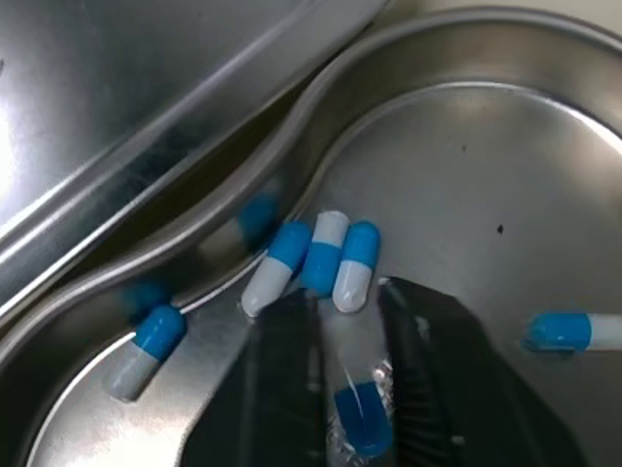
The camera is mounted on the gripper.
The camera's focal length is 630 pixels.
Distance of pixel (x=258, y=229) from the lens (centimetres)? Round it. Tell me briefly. Looking through the camera, pixel (x=258, y=229) is about 13 centimetres away.
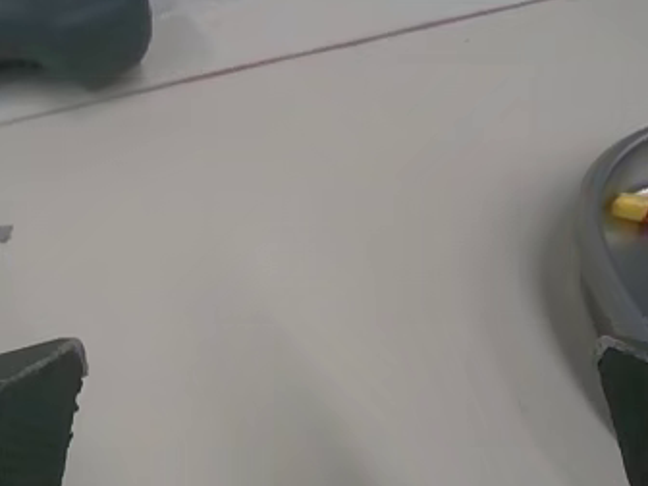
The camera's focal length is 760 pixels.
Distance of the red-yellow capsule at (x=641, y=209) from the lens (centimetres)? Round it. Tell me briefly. Looking through the camera, the red-yellow capsule at (x=641, y=209) is about 23 centimetres away.
